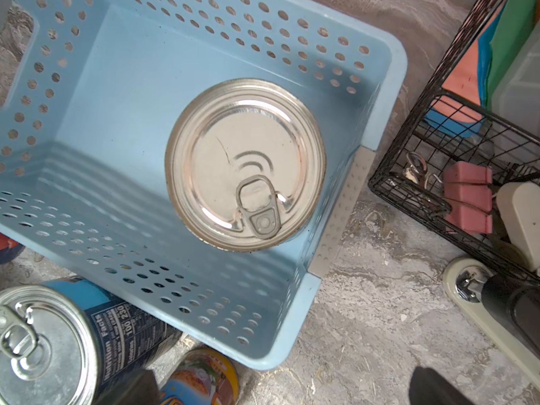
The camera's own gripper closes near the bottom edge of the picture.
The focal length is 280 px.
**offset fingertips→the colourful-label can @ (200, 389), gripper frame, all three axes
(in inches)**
left 2.6 inches, down 4.2 inches, forward 2.8 inches

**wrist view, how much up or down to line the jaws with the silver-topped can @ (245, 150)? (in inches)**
up 2.1 inches

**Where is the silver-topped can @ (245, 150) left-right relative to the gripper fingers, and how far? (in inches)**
left 1.0 inches

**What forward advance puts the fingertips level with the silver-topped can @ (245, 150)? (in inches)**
~3.6 inches

